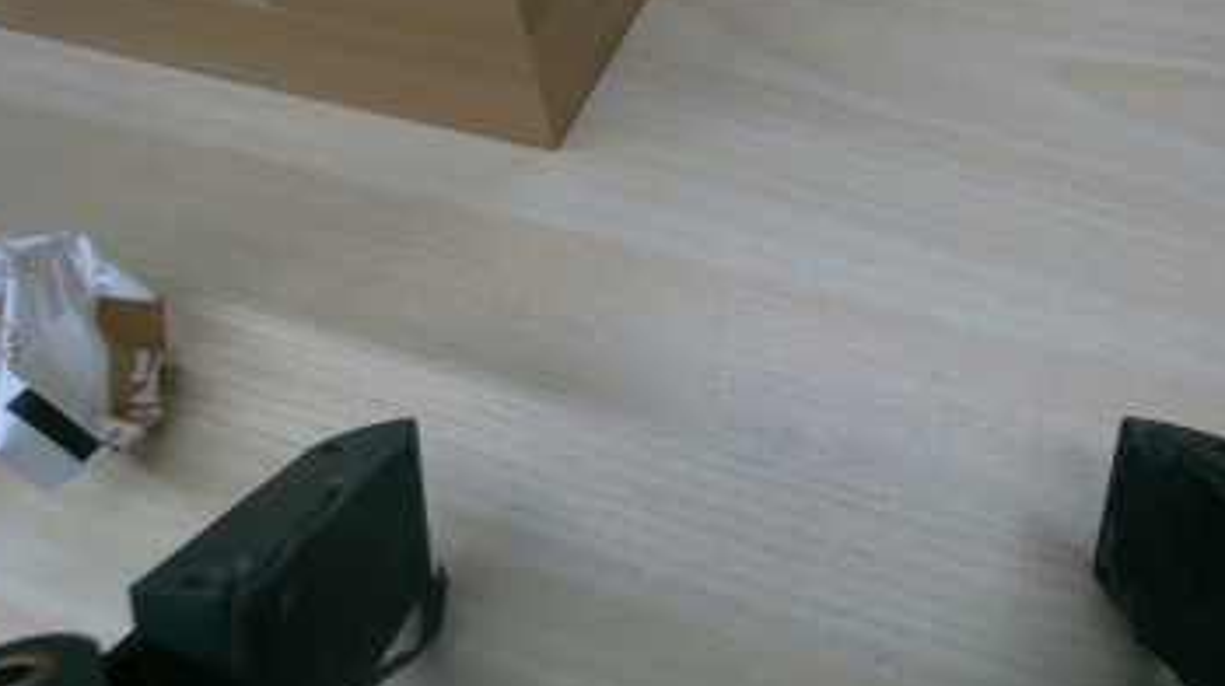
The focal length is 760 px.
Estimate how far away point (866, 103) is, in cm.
14.2
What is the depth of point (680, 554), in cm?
10.1
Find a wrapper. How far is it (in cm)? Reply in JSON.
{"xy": [57, 316], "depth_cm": 9.5}
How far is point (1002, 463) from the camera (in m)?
0.106
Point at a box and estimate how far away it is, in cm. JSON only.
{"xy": [474, 57], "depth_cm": 12.5}
